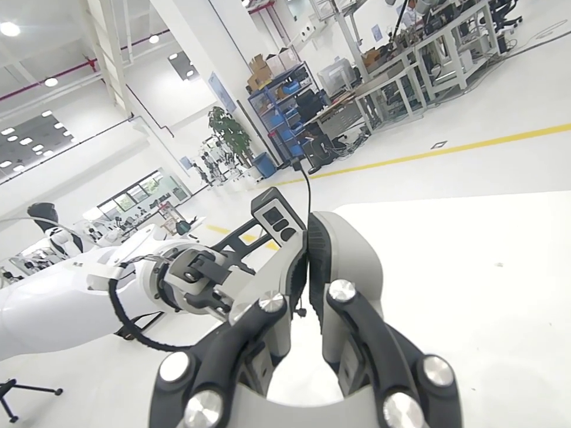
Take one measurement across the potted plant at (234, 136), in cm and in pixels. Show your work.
Physical span: about 123.5 cm
Endpoints: (209, 111), (252, 154)
Span in pixels = sqrt((252 - 209)^2 + (154 - 111)^2) = 61 px
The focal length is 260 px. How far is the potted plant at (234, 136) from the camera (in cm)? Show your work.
Depth = focal length * physical span / span in pixels = 260 * 123.5 / 61 = 526.4 cm
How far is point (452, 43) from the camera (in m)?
3.191
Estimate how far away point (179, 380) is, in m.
0.067
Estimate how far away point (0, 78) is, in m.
4.886
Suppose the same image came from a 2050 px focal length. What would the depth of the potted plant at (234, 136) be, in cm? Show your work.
Depth = focal length * physical span / span in pixels = 2050 * 123.5 / 61 = 4150.4 cm
